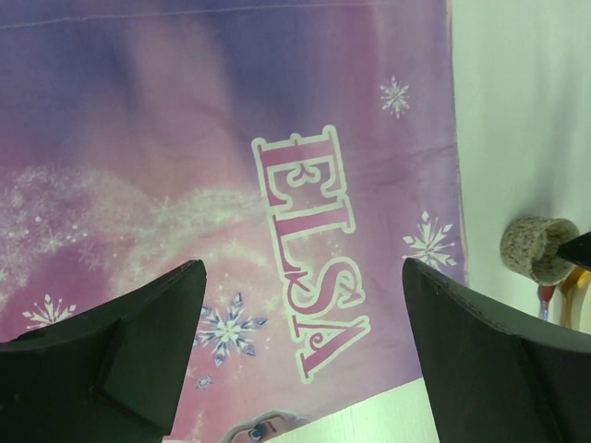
| forward distance from the gripper tips along the gripper's pointing direction to the speckled cup | 14.2 cm |
| the speckled cup left/right from fingers | 23.4 cm right |
